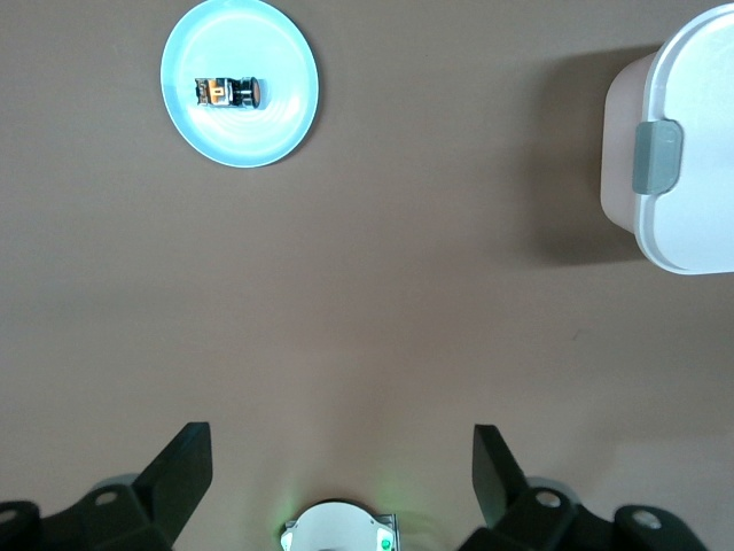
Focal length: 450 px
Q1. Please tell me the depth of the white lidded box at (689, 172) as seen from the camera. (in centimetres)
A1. approximately 40.4cm

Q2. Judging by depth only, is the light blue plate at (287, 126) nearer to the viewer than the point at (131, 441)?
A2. yes

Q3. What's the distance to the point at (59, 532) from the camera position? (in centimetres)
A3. approximately 10.0cm

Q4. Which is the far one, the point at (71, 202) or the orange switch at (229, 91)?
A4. the point at (71, 202)

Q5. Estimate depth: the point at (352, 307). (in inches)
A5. approximately 24.3in

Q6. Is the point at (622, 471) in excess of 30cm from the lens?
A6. yes

